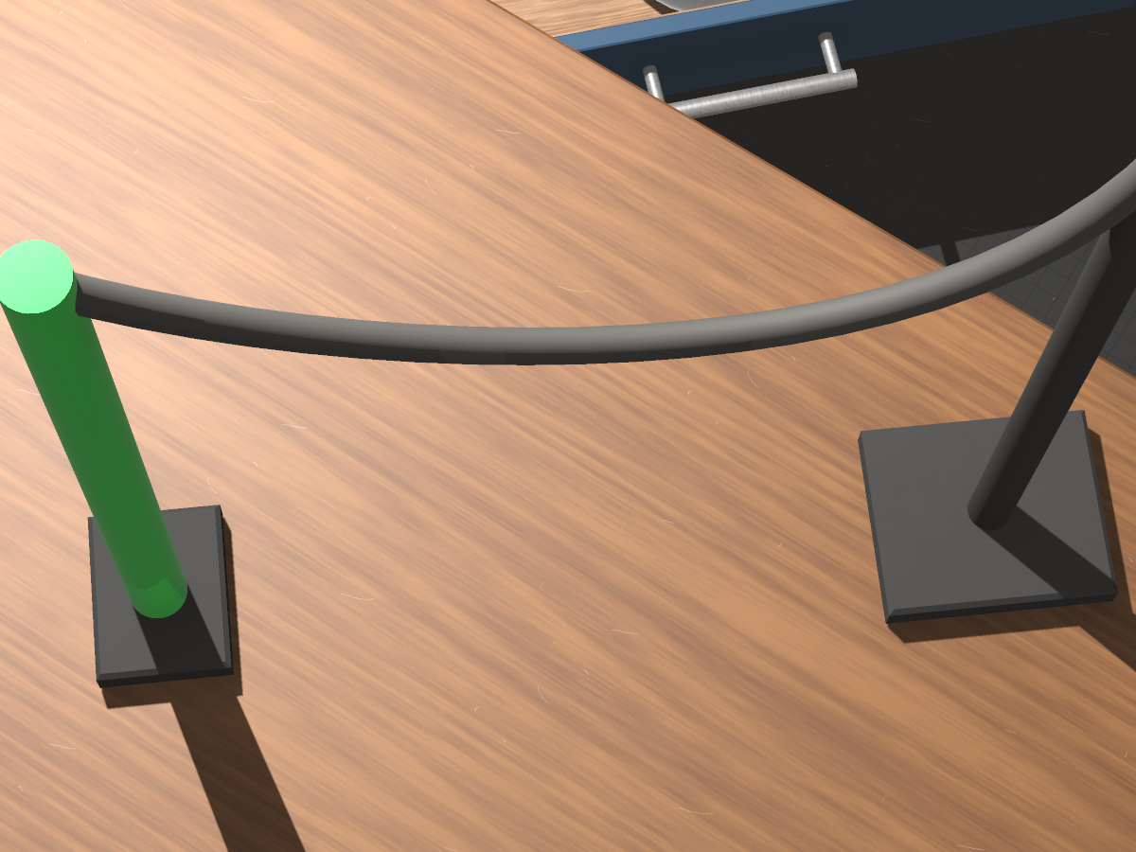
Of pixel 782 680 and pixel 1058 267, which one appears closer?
pixel 782 680

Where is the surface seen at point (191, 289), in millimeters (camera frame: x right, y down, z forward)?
(-155, -56, 1150)

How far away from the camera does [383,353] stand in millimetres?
868

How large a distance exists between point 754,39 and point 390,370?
53.2 cm

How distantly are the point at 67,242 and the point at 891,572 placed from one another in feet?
1.19

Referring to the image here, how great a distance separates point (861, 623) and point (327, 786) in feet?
0.72

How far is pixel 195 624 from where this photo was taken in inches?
42.73

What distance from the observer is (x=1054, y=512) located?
1109 millimetres

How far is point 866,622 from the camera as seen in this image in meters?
1.11

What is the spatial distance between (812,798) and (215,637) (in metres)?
0.24

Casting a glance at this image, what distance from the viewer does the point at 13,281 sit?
2.615ft

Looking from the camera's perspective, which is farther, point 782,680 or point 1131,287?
point 782,680

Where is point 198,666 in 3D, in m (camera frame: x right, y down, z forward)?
(-0.143, 0.093, 1.080)

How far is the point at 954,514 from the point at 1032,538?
32mm

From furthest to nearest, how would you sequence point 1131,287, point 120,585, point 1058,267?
point 1058,267
point 120,585
point 1131,287

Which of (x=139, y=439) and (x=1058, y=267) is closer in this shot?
(x=139, y=439)

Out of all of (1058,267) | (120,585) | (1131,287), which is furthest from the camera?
(1058,267)

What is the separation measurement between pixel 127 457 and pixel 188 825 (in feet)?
0.67

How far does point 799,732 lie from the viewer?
1091mm

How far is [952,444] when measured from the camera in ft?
3.67

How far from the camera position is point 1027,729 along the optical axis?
109.4 cm

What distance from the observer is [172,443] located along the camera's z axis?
1126 millimetres

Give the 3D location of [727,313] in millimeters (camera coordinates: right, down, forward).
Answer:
(66, -46, 1151)
